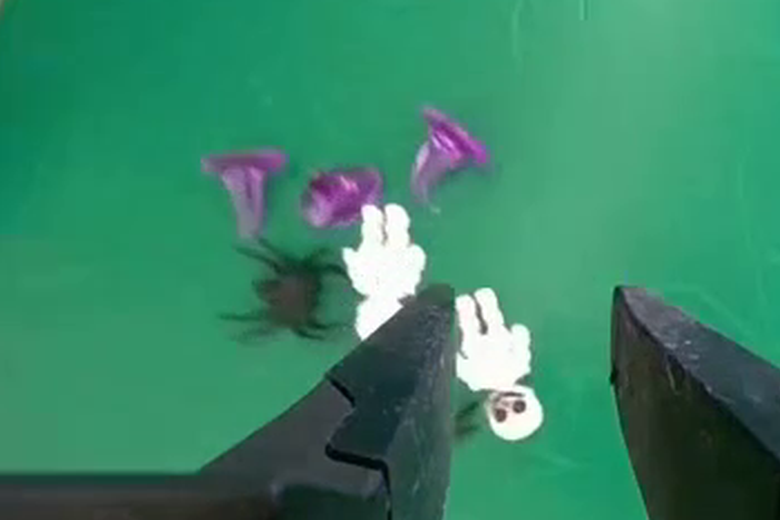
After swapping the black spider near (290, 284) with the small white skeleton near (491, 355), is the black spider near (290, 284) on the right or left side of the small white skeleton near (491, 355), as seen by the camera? Right
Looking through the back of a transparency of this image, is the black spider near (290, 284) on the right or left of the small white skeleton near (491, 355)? Right
